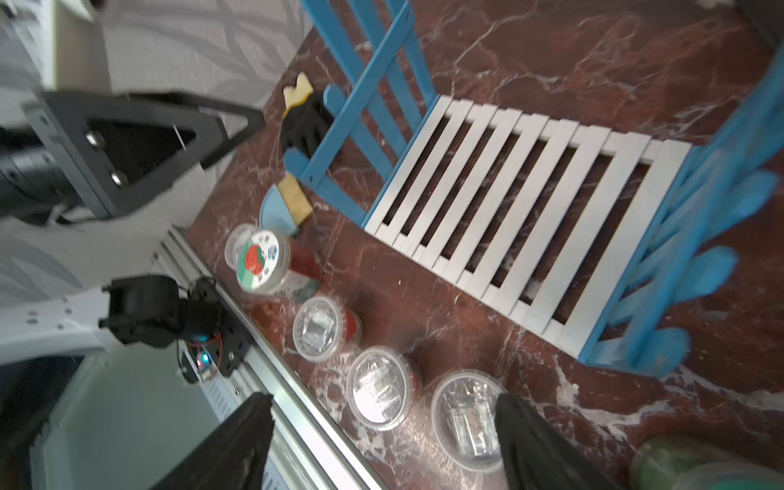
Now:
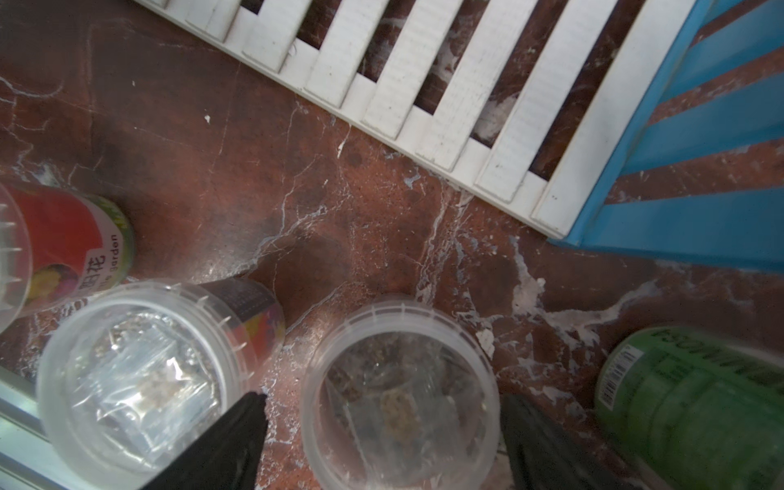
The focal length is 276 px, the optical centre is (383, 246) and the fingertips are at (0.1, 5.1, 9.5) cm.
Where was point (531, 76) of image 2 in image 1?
[550, 271]
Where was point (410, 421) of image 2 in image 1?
[477, 424]
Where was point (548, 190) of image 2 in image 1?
[564, 330]
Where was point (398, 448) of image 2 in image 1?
[472, 438]
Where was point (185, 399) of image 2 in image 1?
[391, 391]
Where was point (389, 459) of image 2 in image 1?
[468, 442]
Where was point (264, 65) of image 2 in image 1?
[426, 265]
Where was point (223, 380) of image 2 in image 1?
[406, 387]
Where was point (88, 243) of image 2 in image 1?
[353, 330]
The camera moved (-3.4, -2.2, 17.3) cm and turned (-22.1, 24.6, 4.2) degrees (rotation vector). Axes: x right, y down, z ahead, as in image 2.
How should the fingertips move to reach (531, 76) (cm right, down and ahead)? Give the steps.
Match in image 1: (550, 271)
Lens distortion: small
Corrected for the turn = (550, 271) rotated by (22.1, -24.6, -4.2) degrees = (415, 157)
Shift in x = 415 - 531 = -116 px
Pixels from centre = 415 - 383 = 32 px
Depth = (focal length × move right - pixels from centre × move ahead) / shift = (276 × (-3.4) - 32 × 17.3) / (-116) = (-938.4 - 553.6) / (-116) = -1492 / (-116) = 12.9 cm
Right of the camera ≈ 7.0 cm
Down from the camera ≈ -7.5 cm
From the fingertips = (right, down, depth) - fingertips = (7.0, -7.5, 12.9) - (0.1, 5.1, 9.5) = (6.9, -12.6, 3.4) cm
Would the fingertips close on that exact spot? no
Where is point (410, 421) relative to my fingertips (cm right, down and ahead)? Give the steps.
Match in image 1: (477, 424)
Lens distortion: small, but non-square pixels can throw off triangulation
Depth ≈ 9.7 cm
Right of the camera ≈ 1.0 cm
Down from the camera ≈ 5.7 cm
From the fingertips = (right, down, depth) - fingertips = (1.0, 5.7, 9.7) - (0.1, 5.1, 9.5) = (0.9, 0.6, 0.2) cm
Would the fingertips close on that exact spot? yes
